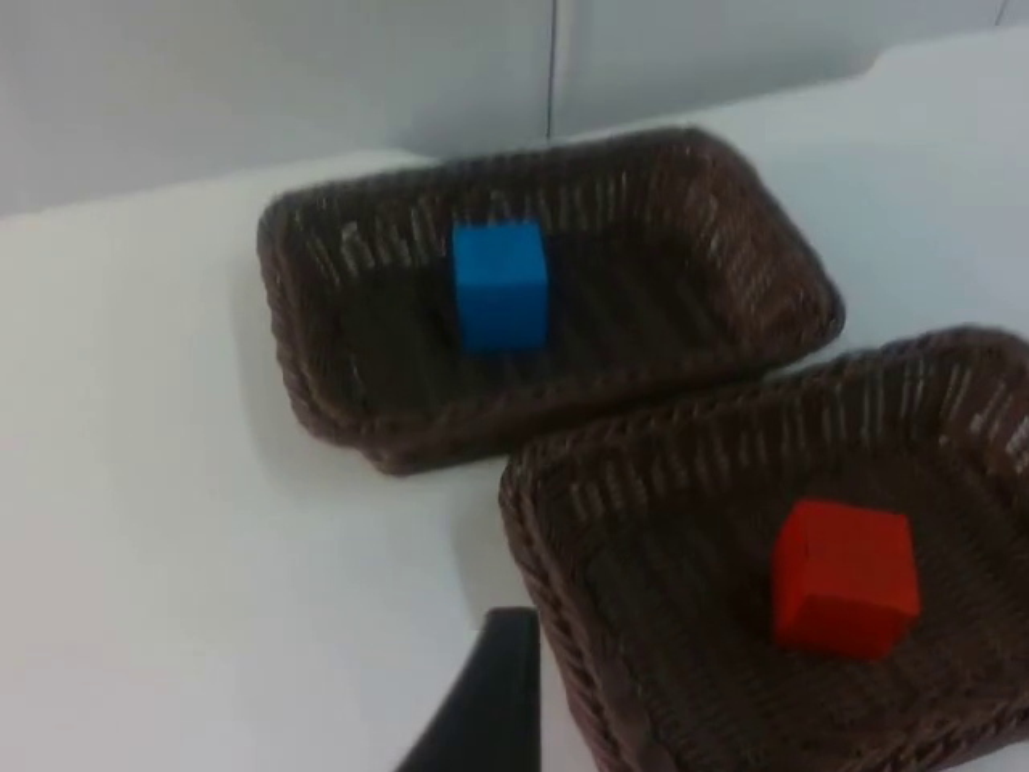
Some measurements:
Taking the red cube at (844, 578) as the reference point, is the blue cube at (499, 258) to the right or to the left in the picture?
left
As seen in the frame, should the blue cube at (499, 258) be carried up or down to reach the red cube at (844, 578)?
down
Is the width of the red cube at (844, 578) over 9 cm? True or false?
False
Quick check: is the blue cube at (499, 258) less than 10 cm wide? True or false?
True
